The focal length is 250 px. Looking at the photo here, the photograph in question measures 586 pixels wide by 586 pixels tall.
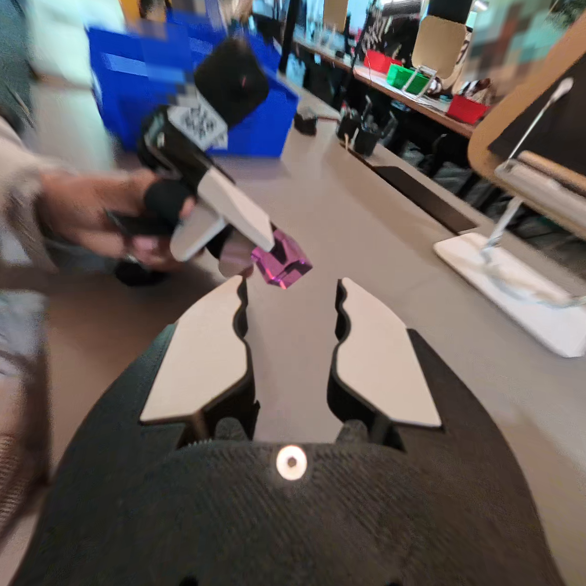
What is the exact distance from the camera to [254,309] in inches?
9.62

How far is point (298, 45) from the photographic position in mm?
2393

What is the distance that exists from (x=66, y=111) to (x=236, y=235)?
0.45m

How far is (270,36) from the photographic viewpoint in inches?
129.56

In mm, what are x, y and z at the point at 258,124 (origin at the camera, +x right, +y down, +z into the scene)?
(-57, -283, 414)

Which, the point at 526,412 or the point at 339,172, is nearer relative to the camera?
the point at 526,412

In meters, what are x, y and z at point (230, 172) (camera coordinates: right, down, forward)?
(-0.103, -0.198, 0.404)

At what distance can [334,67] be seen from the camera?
6.861ft

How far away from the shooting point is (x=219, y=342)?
0.09 m

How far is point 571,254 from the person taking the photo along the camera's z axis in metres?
2.43

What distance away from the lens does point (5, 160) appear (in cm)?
16.8

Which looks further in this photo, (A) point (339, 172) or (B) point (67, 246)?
(A) point (339, 172)

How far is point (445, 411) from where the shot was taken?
65 millimetres

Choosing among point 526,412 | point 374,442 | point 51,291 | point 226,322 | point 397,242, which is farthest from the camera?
point 397,242

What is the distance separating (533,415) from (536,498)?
0.08m

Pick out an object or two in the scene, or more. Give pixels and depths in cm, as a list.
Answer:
- cube (282, 263): 14.1 cm
- blue bin (253, 127): 41.3 cm

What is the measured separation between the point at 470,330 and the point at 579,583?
0.659 ft

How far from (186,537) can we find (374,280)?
307mm
